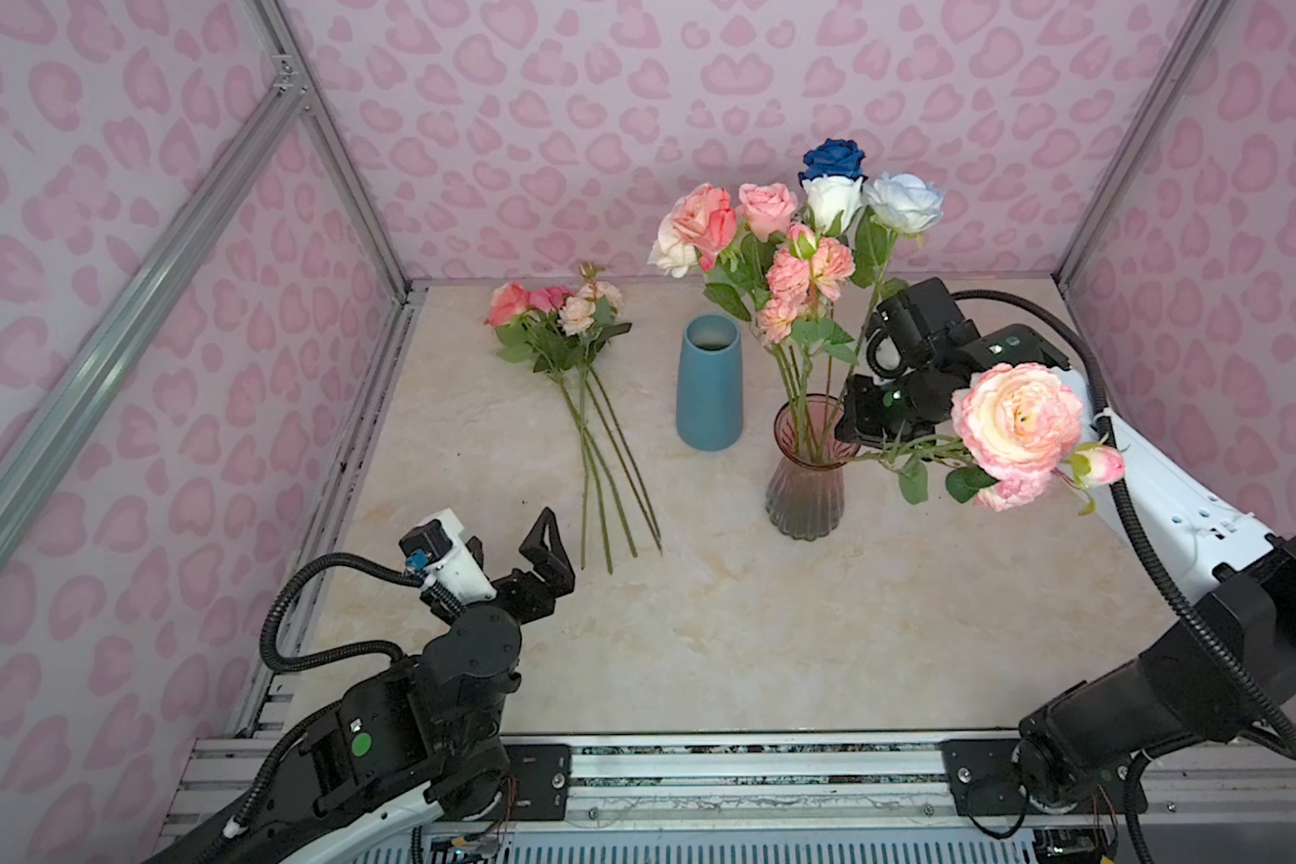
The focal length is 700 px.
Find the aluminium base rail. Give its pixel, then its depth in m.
(552, 799), 0.735 m
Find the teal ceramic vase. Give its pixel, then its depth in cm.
(710, 389), 93.3 cm
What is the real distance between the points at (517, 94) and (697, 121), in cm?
26.1
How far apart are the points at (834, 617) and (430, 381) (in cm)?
70.3
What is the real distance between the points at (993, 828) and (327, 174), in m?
1.19
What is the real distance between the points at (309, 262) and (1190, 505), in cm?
107.9
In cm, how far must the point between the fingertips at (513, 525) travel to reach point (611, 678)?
23.9
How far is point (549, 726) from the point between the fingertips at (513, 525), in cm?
25.2
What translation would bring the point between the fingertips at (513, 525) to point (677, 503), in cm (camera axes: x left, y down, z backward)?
-16.8, 3.1, -22.8
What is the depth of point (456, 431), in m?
1.04
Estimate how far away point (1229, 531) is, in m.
0.45
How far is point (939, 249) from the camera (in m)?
1.22
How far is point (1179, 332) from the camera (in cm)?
100.3
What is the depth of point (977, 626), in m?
0.86
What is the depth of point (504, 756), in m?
0.66
